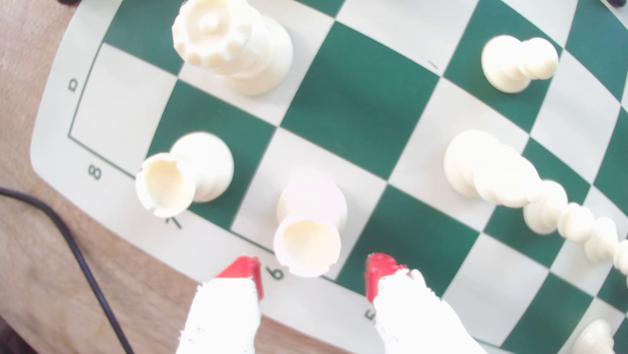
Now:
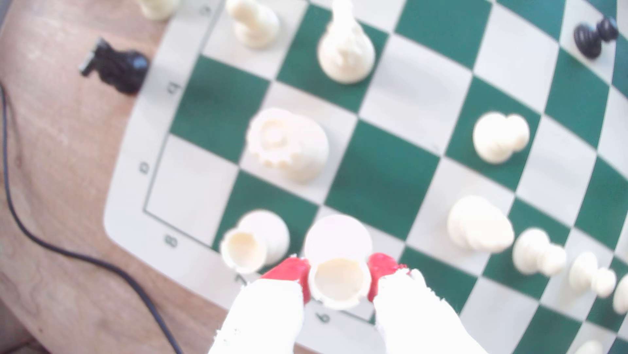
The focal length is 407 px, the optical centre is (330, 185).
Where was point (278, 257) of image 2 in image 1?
[217, 194]
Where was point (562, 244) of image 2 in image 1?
[580, 204]
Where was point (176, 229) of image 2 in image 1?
[101, 158]
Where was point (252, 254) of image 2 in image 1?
[177, 189]
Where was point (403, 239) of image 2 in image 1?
[385, 177]
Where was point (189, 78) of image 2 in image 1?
out of view
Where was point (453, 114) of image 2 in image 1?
[458, 26]
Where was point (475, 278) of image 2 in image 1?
[475, 235]
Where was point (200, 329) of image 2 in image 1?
[128, 281]
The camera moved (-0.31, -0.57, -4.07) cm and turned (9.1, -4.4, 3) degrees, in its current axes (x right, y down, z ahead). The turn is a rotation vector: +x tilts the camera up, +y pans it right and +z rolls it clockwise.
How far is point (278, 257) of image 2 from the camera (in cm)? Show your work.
In image 1: (217, 194)
Lens distortion: small
Without the rotation = (217, 194) rotated by (-9.1, 4.4, -3) degrees = (251, 264)
Parallax in x = 251 − 278 = -27 px
Pixels from centre = 251 − 330 = -79 px
Depth = (focal length × move right − pixels from centre × move ahead) ÷ parallax = (407 × (-0.31) − (-79) × (-4.07)) ÷ (-27) = (-126.17 − 321.53) ÷ (-27) = -447.7 ÷ (-27) = 16.6 cm
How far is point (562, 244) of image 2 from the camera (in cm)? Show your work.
In image 1: (580, 204)
Lens distortion: too large to triangulate
Estimated depth ≈ 16.0 cm
